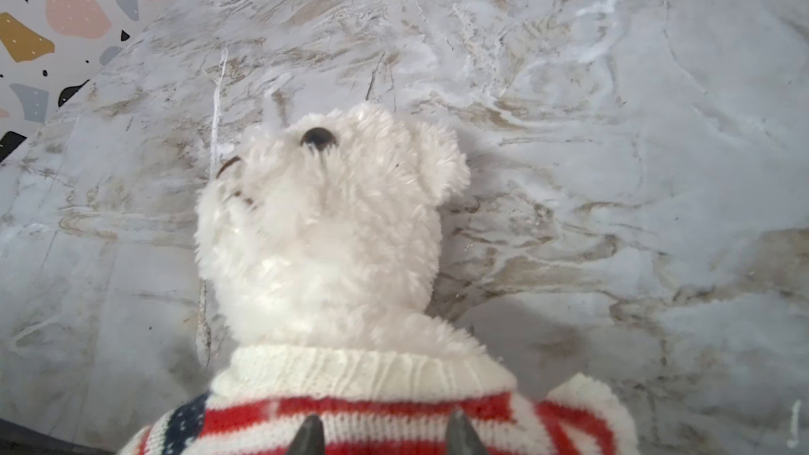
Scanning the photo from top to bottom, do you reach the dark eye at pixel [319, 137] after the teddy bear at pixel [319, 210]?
no
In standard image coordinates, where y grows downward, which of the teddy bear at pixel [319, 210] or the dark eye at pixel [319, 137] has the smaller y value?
the dark eye
